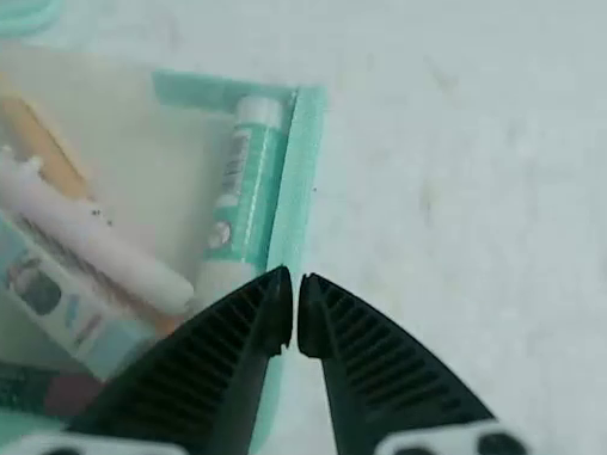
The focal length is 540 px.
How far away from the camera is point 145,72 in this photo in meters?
0.227

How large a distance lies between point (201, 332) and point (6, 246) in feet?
0.270

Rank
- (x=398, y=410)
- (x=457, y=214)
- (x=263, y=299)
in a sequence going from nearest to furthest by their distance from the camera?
(x=398, y=410), (x=263, y=299), (x=457, y=214)

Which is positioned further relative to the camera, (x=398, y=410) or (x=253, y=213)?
(x=253, y=213)

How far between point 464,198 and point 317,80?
8.3 cm

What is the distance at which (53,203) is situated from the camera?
0.557 feet

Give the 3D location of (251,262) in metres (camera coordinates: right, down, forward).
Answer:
(-0.015, 0.010, 0.163)

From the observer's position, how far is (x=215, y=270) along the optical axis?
0.530 feet

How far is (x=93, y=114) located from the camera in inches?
8.58

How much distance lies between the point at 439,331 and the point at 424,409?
0.355 feet

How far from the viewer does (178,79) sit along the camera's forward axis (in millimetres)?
212

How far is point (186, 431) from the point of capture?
85 mm

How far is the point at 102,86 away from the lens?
0.735ft

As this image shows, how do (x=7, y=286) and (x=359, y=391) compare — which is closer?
(x=359, y=391)

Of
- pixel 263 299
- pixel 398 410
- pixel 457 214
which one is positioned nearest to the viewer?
pixel 398 410

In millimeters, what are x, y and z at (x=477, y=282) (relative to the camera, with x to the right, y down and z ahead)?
(65, 21, 200)

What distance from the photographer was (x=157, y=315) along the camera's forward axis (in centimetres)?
16.1

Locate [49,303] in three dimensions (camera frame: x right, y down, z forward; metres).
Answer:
(-0.069, 0.021, 0.154)

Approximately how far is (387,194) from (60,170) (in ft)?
0.390

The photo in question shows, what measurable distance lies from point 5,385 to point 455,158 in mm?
175

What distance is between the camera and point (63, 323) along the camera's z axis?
152 millimetres
